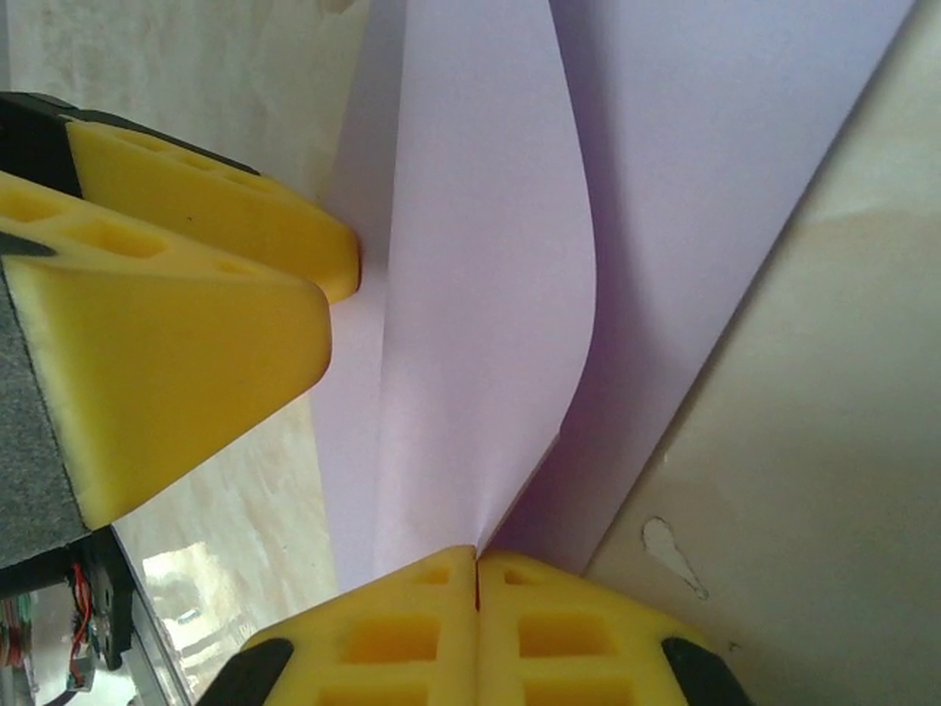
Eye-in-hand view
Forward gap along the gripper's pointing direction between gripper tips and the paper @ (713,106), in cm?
0.8 centimetres
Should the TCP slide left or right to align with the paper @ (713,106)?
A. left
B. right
B
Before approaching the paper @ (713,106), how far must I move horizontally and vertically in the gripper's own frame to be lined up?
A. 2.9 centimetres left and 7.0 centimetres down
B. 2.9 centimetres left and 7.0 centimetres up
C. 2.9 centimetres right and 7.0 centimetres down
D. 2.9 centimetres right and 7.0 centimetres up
D
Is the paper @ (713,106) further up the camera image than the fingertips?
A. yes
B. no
A
